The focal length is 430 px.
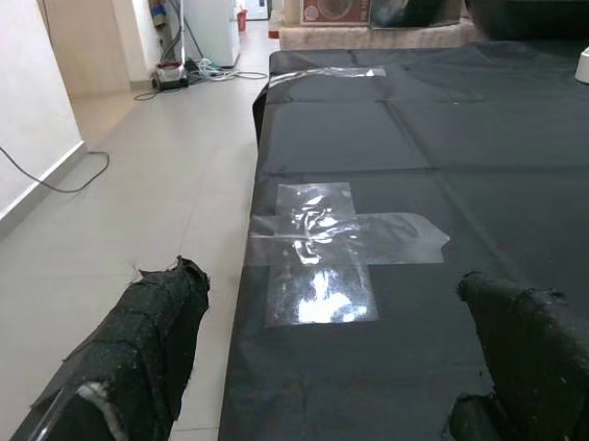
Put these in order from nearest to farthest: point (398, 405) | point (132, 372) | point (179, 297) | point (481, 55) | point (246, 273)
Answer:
1. point (132, 372)
2. point (179, 297)
3. point (398, 405)
4. point (246, 273)
5. point (481, 55)

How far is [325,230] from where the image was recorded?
0.991ft

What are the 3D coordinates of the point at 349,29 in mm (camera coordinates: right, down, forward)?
(149, -516, 1144)

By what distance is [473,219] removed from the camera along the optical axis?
0.29 metres

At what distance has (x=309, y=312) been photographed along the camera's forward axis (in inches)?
9.26

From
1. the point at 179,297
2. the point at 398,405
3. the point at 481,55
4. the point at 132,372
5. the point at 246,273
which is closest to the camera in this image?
the point at 132,372

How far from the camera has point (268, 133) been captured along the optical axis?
0.46 m

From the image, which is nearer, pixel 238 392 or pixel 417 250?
pixel 238 392

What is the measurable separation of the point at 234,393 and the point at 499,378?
0.14 metres

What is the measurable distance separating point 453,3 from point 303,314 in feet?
3.97

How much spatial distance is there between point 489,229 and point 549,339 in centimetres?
23.0

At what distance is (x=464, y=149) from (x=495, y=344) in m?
0.34

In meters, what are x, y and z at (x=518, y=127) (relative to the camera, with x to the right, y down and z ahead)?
(0.237, -0.098, 0.440)

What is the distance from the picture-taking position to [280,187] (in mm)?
358

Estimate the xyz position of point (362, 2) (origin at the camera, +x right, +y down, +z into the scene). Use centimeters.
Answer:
(18.1, -58.3, 113.1)

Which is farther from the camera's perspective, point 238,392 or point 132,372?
point 238,392

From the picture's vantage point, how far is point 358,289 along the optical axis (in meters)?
0.25

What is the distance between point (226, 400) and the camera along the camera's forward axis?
194 mm

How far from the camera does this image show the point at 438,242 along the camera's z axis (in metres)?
0.28

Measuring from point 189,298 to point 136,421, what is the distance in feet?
0.09

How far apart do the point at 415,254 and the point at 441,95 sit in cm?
35.2

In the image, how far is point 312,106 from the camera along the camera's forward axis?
0.52m
